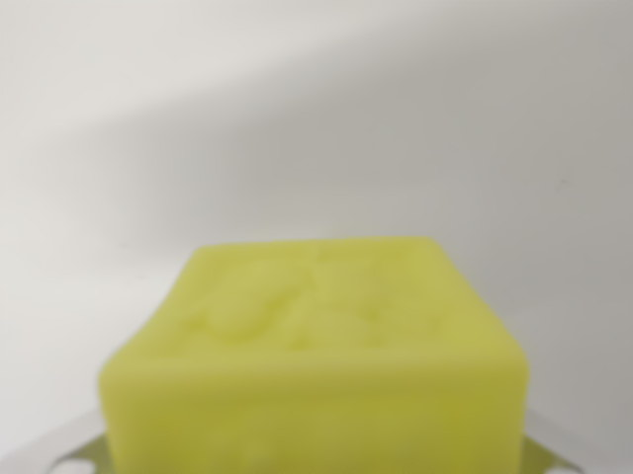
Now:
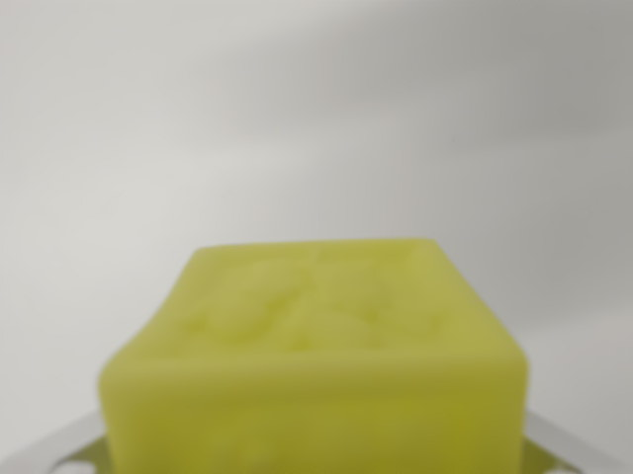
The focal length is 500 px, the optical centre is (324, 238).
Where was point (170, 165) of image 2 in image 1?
[28, 233]
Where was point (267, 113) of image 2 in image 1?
[208, 135]
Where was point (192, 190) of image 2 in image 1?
[72, 277]
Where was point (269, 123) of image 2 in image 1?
[212, 156]
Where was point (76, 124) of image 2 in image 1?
out of view
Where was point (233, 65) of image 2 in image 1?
[137, 42]
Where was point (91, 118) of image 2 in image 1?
out of view
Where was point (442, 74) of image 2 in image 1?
[551, 59]
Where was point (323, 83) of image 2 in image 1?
[317, 78]
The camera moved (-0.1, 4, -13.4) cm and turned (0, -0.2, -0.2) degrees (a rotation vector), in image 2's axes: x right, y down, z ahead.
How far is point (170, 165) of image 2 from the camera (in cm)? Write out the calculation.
Same point in image 1: (28, 233)
Lens distortion: small
Without the rotation = (28, 233) rotated by (0, 0.2, 0.2) degrees = (30, 232)
Disparity in x = 30 - 170 = -140 px
Pixels from centre = 30 - 324 = -294 px
Depth = (focal length × move right - pixels from centre × move ahead) / disparity = (500 × (-0.1) - (-294) × (-13.4)) / (-140) = (-50 - 3939.6) / (-140) = -3989.6 / (-140) = 28.5 cm
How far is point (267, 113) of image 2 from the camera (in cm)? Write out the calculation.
Same point in image 1: (208, 135)
Lens distortion: small
Without the rotation = (208, 135) rotated by (0, 0.2, 0.2) degrees = (210, 135)
Disparity in x = 210 - 267 = -57 px
Pixels from centre = 210 - 324 = -114 px
Depth = (focal length × move right - pixels from centre × move ahead) / disparity = (500 × (-0.1) - (-114) × (-13.4)) / (-57) = (-50 - 1527.6) / (-57) = -1577.6 / (-57) = 27.7 cm
